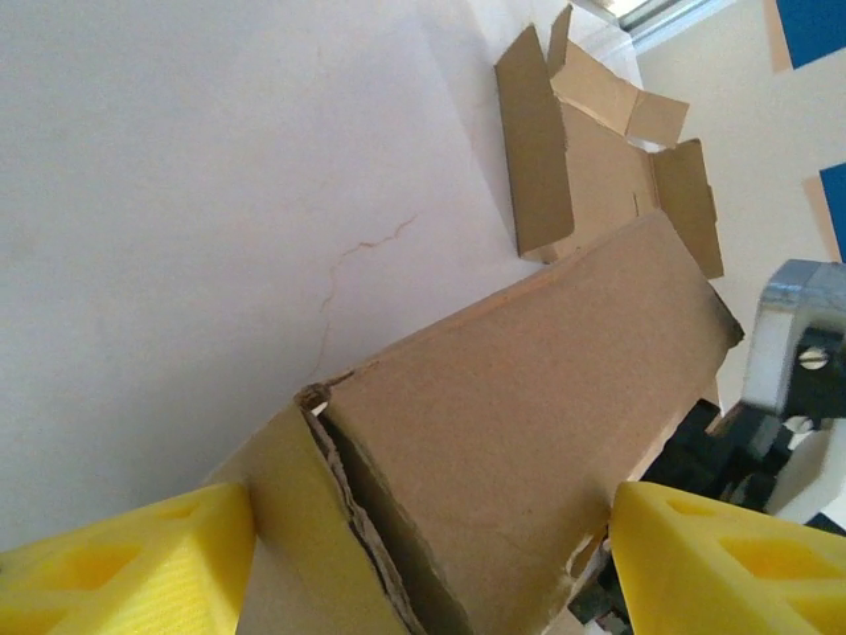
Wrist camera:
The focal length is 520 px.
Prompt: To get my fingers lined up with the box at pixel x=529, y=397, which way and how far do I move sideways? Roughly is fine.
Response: Should be 2 cm right.

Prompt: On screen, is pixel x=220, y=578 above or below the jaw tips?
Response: In the image, pixel x=220, y=578 is below the jaw tips.

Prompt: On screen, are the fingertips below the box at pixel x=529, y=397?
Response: Yes.

